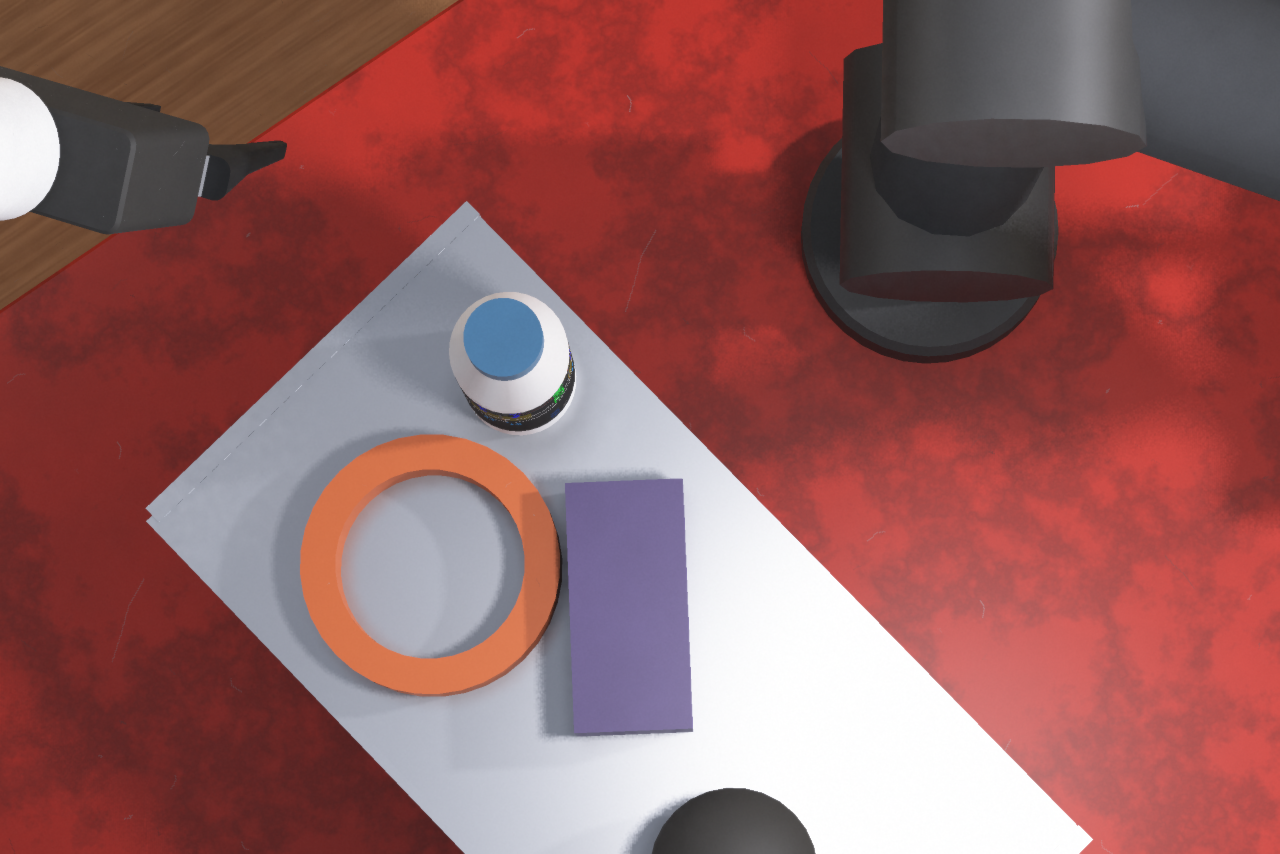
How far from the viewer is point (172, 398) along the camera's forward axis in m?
1.934

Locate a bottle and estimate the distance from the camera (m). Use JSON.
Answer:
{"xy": [513, 363], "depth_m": 1.487}

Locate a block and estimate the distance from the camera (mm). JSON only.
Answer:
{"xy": [628, 607], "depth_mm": 1565}

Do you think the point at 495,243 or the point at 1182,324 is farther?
the point at 1182,324

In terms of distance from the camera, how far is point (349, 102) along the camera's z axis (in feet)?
6.393

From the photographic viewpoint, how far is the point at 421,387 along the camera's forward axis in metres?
1.614

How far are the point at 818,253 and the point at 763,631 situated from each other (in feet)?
1.130

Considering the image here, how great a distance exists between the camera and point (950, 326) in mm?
1895

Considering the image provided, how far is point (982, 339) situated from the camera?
189.5 centimetres

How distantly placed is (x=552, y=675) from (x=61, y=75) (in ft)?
3.527

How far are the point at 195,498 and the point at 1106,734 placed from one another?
51.6cm

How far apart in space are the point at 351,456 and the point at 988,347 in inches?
16.71

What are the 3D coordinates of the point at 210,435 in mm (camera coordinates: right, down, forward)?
(-210, 4, 1931)

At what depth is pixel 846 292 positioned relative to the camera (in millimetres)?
1898

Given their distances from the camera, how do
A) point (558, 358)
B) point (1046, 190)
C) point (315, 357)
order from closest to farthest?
point (558, 358) → point (315, 357) → point (1046, 190)

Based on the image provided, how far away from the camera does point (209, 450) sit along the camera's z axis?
1.613 m

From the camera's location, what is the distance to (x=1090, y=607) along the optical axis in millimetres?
1913

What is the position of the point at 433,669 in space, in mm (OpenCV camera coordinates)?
(-82, 97, 1577)

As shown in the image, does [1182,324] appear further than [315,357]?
Yes
